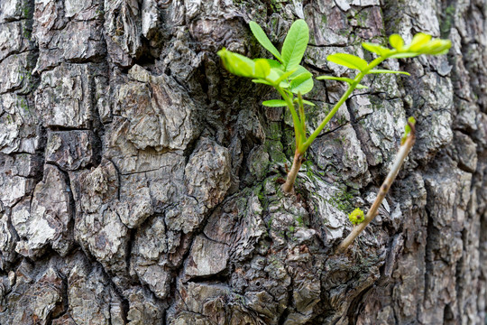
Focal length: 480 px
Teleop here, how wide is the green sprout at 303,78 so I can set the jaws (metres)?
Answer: 0.109 metres
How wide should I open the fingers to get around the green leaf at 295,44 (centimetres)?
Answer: 1.1 centimetres
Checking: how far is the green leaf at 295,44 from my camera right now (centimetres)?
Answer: 24.8 centimetres
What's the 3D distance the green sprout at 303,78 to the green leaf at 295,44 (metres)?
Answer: 0.019 metres
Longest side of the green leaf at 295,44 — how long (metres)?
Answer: 0.027 metres
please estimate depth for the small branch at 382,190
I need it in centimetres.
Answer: 23.0 centimetres
